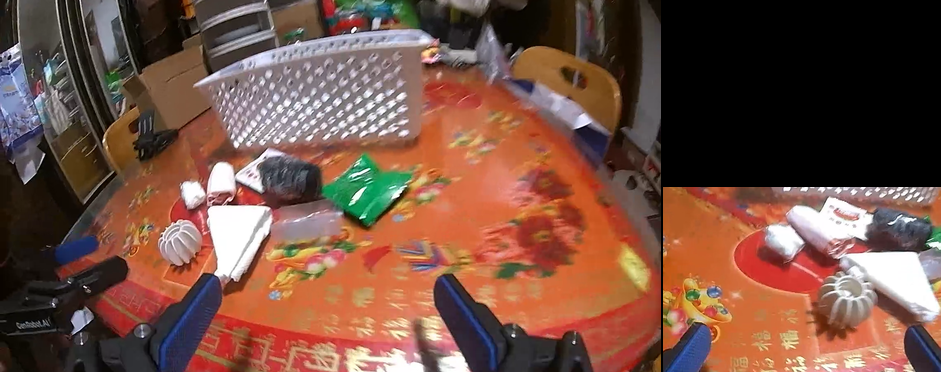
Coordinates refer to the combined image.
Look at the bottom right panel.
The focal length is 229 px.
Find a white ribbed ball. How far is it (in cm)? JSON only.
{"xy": [846, 300], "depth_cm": 15.2}
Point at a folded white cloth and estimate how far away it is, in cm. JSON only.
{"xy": [900, 280], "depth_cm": 18.5}
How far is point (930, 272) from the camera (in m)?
0.214
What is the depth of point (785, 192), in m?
0.299
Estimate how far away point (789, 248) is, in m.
0.211
